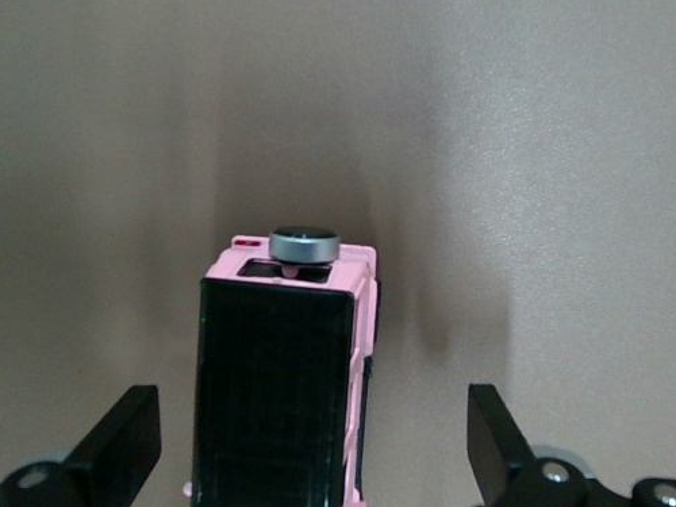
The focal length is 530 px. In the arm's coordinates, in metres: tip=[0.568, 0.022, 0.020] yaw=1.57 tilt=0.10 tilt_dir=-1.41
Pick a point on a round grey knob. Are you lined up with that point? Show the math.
Round grey knob: at (306, 245)
Going straight down, the gripper lands at: (314, 394)
Error right in the image ≈ 0.000 m
Error up in the image ≈ 0.050 m
Image right, in the arm's axes = (cos(yaw), sin(yaw)) = (cos(1.57), sin(1.57)) = (0.001, 1.000)
Image up, in the arm's axes = (-sin(yaw), cos(yaw)) = (-1.000, 0.001)
Move = error right × image right + error up × image up = 0.000 × (0.001, 1.000) + 0.050 × (-1.000, 0.001) = (-0.050, 0.000) m
Goal = tip + move = (0.568, 0.022) + (-0.050, 0.000) = (0.518, 0.022) m
Distance to move = √((-0.050)² + 0.000²) = 0.050 m
Lined up (within 0.02 m)? 0.050 ≥ 0.02, so no
